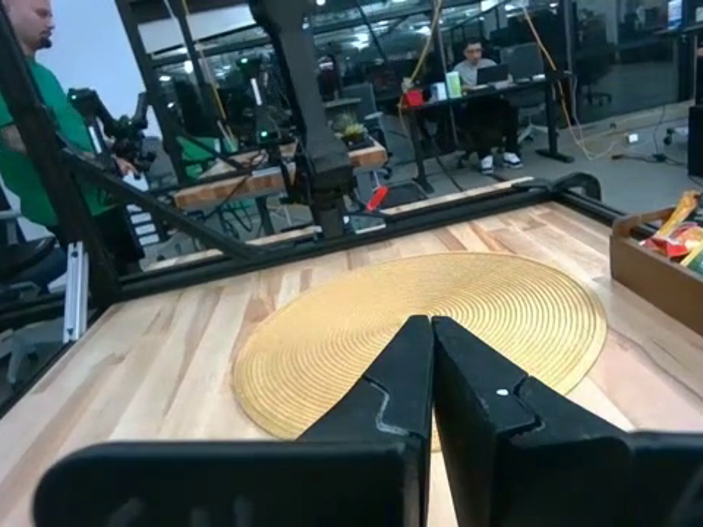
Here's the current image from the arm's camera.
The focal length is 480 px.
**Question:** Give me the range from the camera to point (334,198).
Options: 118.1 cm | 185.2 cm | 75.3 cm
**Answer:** 75.3 cm

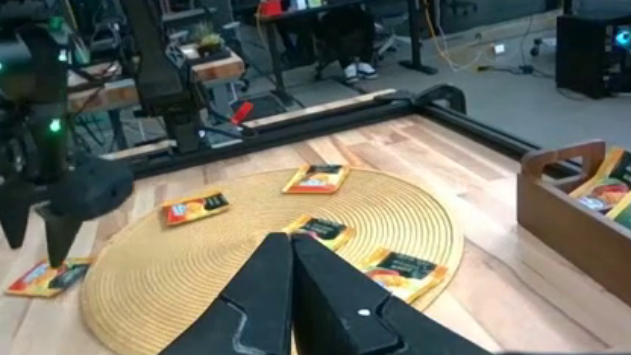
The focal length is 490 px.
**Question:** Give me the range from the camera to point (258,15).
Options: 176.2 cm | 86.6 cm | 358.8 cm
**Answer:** 358.8 cm

